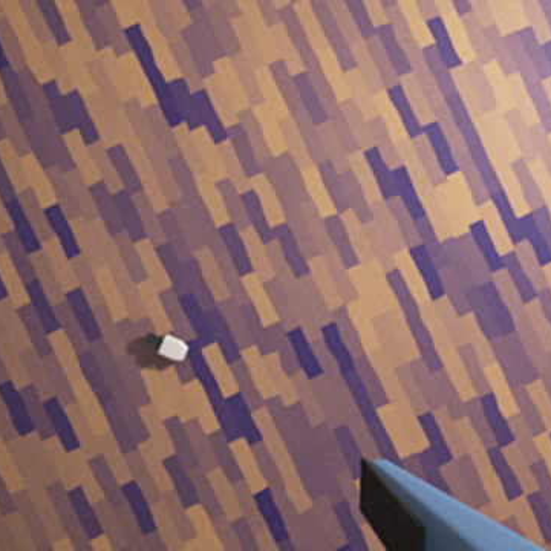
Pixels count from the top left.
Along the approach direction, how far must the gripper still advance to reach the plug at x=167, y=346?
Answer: About 280 mm
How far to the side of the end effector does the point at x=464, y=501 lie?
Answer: Right by 210 mm
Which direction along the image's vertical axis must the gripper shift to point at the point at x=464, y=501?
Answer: Down
